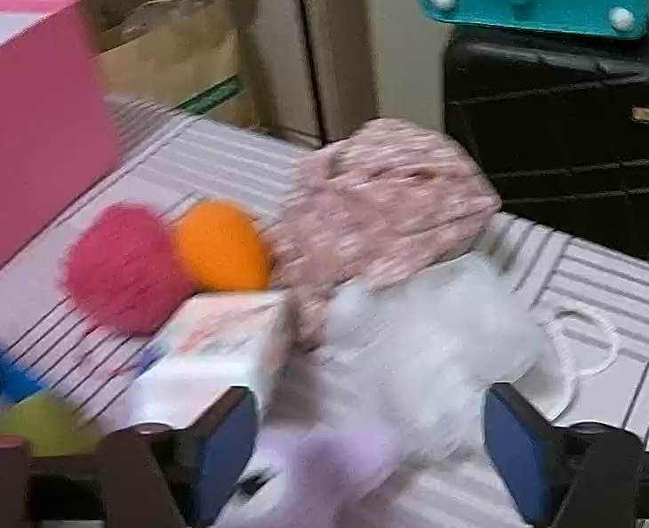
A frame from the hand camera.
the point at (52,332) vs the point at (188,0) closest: the point at (52,332)
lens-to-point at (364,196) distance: 9.5 inches
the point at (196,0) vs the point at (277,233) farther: the point at (196,0)
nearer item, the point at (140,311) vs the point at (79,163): the point at (140,311)
